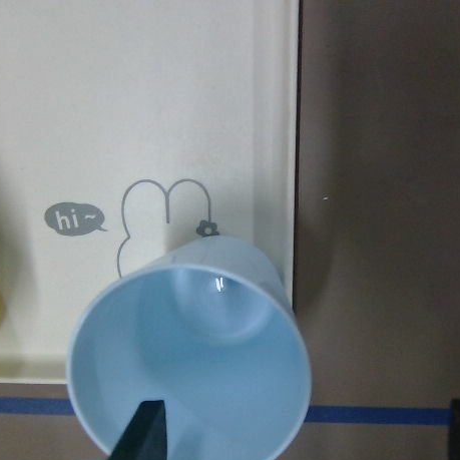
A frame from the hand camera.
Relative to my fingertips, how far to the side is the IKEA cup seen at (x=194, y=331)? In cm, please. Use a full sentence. The off-center distance of the IKEA cup seen at (x=194, y=331) from the gripper centerline is 5.3 centimeters to the left.
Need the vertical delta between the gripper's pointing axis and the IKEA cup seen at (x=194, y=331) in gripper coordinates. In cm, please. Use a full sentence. In the gripper's frame, the IKEA cup seen at (x=194, y=331) sits relative to its pointing line, up or down, at 0.7 centimeters up.
